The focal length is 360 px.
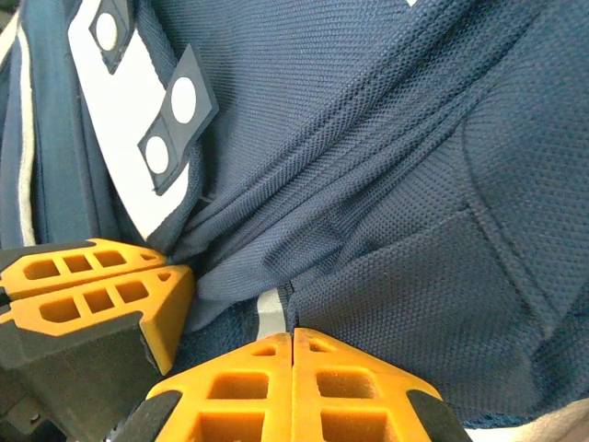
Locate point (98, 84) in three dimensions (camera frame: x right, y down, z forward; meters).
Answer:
(-0.087, -0.061, 0.162)

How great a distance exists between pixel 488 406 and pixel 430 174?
0.045 m

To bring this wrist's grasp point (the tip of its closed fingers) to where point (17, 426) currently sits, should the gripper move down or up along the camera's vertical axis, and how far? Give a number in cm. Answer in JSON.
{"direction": "down", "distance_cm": 2.7}

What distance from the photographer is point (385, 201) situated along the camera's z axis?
0.230ft

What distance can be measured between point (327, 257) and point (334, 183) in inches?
0.70

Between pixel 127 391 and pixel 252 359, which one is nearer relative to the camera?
pixel 252 359

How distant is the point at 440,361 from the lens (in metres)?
0.068

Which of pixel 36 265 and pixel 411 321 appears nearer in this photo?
pixel 411 321

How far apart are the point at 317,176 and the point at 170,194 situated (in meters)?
0.074

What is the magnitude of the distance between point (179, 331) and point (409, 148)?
0.108m

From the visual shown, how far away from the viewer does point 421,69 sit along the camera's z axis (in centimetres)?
6.4

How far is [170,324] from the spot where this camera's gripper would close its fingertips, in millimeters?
55

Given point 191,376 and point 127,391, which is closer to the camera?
point 191,376

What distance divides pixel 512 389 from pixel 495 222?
0.031 m

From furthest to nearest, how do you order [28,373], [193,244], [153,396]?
[193,244] > [28,373] > [153,396]

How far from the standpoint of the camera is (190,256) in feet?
0.440

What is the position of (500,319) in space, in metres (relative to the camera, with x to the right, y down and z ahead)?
(0.035, 0.017, 0.061)

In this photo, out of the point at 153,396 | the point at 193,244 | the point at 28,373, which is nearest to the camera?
the point at 153,396

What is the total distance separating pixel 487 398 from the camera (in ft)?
0.218

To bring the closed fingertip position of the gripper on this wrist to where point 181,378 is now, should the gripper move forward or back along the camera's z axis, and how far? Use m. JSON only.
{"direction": "back", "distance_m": 0.026}

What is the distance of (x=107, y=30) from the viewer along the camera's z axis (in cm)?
15.0

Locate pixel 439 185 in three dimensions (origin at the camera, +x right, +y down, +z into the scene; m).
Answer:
(0.025, -0.006, 0.061)

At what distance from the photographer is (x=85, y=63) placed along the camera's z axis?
0.549 feet

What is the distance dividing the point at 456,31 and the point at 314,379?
0.217ft

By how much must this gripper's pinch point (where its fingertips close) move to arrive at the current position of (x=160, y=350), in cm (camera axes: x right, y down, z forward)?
(-4.6, 1.1, 3.1)

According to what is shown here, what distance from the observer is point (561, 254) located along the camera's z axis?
0.053 meters

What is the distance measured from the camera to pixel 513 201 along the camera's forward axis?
0.183ft
